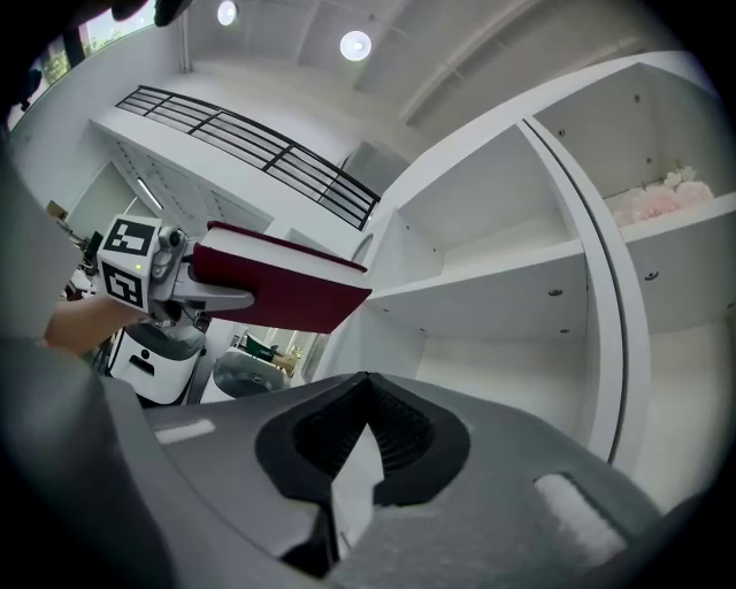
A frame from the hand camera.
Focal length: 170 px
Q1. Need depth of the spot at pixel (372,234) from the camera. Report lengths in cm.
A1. It's 59.7 cm away.

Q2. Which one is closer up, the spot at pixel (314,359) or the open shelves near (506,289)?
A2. It's the open shelves near (506,289).

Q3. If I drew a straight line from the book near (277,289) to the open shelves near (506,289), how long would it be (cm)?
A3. I get 26.5 cm.

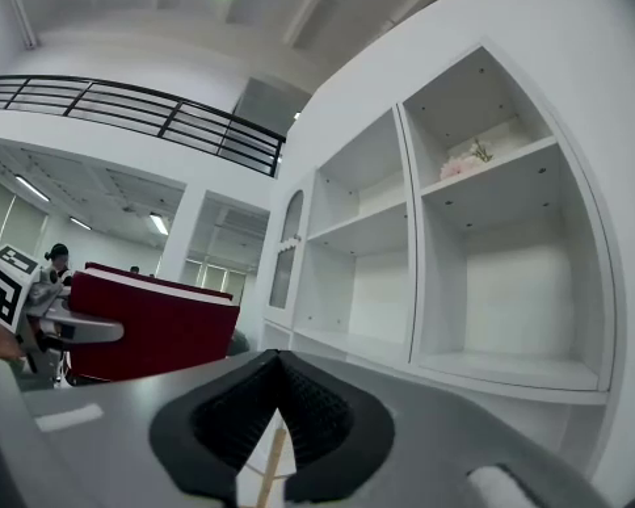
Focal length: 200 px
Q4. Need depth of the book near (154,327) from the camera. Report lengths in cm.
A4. It's 18.4 cm away.

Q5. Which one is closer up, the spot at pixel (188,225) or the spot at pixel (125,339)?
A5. It's the spot at pixel (125,339).

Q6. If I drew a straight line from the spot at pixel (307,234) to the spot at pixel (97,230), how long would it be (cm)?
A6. I get 770.6 cm.

